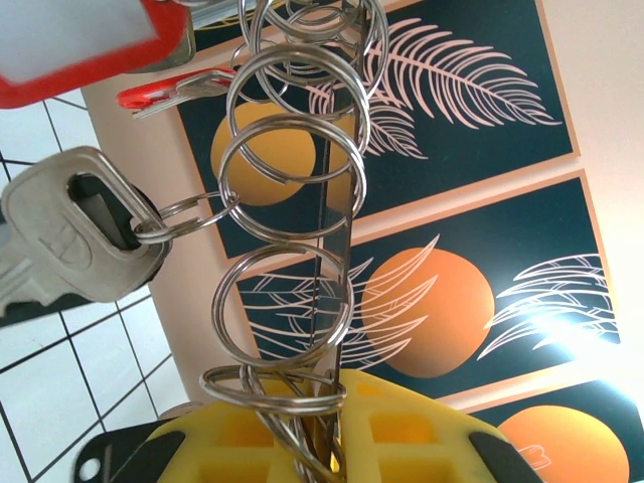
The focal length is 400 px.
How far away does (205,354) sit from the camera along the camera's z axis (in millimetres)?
706

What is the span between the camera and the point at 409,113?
659 millimetres

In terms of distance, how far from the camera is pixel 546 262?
2.192 ft

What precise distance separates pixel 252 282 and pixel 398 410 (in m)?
0.65

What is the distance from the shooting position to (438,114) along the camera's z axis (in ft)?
2.15

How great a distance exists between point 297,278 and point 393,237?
182 mm

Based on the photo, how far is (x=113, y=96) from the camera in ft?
2.23

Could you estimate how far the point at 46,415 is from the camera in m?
0.38

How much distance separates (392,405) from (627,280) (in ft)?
2.56

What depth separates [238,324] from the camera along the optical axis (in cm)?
71.1

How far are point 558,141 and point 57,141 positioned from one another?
748 mm

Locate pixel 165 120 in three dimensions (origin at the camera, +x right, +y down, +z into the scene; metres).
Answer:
(-0.265, -0.212, 0.680)

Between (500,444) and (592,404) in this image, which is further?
(592,404)

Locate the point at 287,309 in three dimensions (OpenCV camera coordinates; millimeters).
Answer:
(-58, 117, 707)

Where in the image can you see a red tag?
[90,45]

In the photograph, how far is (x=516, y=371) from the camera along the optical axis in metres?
0.69

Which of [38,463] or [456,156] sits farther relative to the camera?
[456,156]

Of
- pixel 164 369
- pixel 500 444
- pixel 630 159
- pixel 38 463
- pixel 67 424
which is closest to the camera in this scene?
pixel 500 444

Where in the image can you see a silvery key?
(71, 242)
